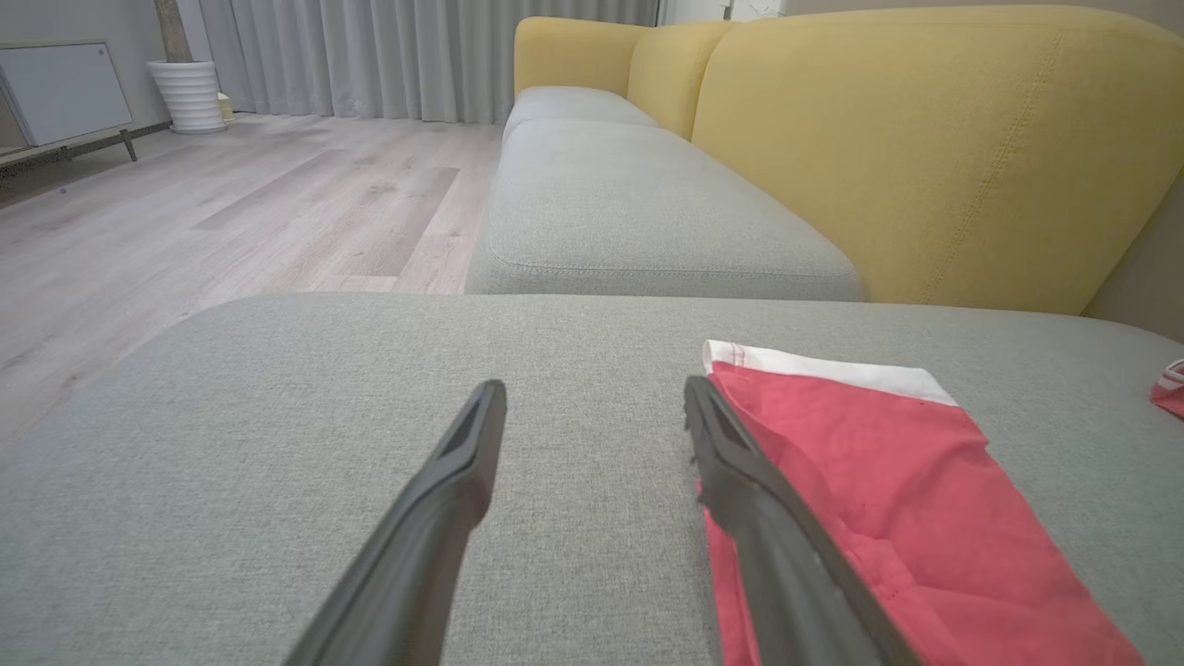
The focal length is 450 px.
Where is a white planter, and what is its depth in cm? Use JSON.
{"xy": [187, 81], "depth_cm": 239.4}
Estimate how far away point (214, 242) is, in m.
1.313
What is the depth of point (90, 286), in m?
1.065
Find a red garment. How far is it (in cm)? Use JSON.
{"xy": [865, 433], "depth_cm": 20.0}
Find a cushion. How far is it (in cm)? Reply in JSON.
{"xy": [622, 215], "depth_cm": 65.2}
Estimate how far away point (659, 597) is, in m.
0.187
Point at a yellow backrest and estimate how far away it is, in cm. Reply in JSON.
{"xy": [959, 132], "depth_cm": 54.0}
